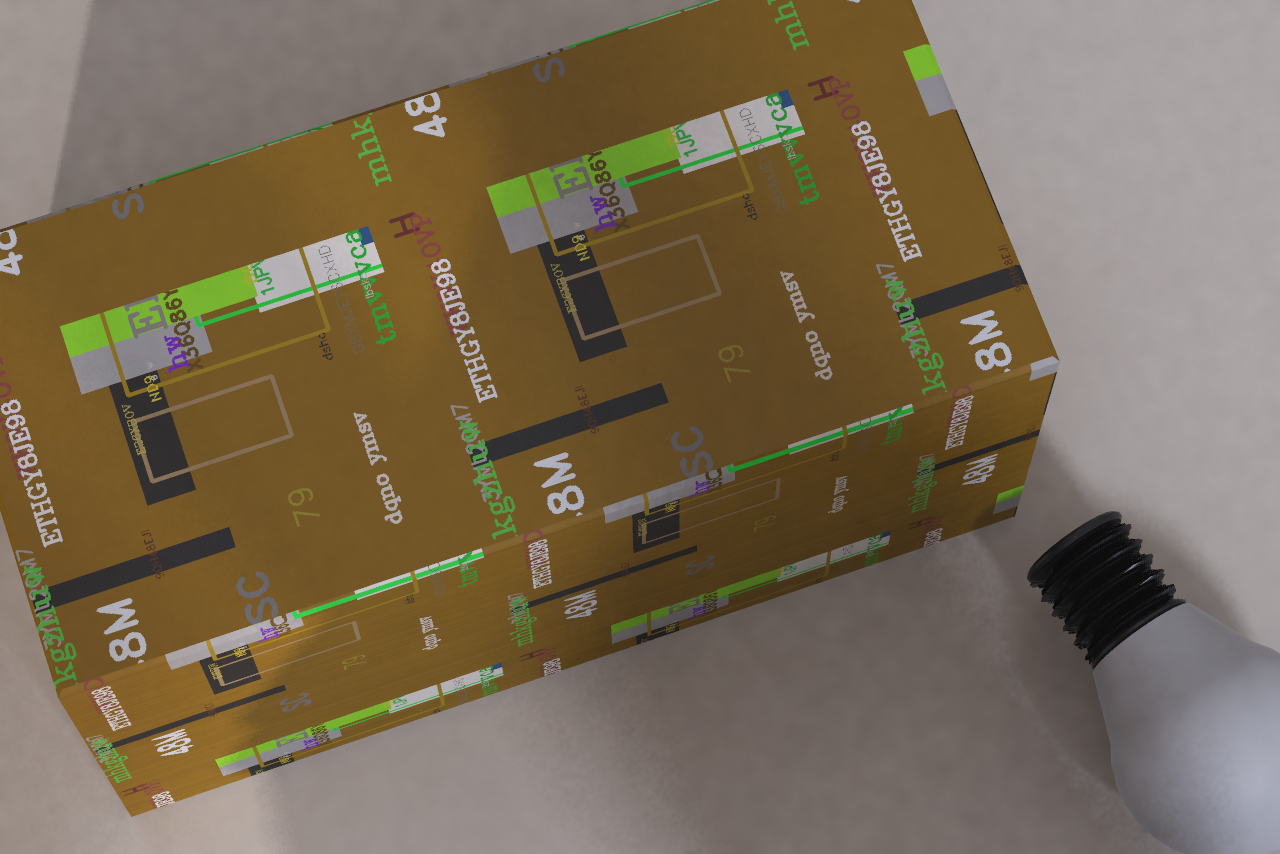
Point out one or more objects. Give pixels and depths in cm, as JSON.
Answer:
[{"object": "bulb", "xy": [1171, 695], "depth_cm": 51.9}]

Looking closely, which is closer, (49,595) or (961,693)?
(49,595)

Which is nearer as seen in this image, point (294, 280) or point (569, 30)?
point (294, 280)

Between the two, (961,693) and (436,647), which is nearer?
(436,647)

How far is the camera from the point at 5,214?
57.3cm

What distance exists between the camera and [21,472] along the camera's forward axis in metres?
0.487

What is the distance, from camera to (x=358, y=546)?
1.585ft

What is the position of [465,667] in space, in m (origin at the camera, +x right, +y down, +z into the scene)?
(-0.025, 0.034, 0.529)

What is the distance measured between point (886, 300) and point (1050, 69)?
10.0 centimetres

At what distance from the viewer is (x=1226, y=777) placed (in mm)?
513

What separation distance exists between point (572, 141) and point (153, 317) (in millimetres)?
60

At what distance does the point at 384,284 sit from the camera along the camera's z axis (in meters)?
0.495

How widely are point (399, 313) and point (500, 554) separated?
1.38 inches

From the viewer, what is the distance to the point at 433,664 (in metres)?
0.522

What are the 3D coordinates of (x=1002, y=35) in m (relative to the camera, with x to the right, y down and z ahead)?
(0.056, -0.061, 0.581)

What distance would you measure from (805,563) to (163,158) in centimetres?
12.0

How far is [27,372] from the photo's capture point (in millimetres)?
491

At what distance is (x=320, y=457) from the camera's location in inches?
19.17
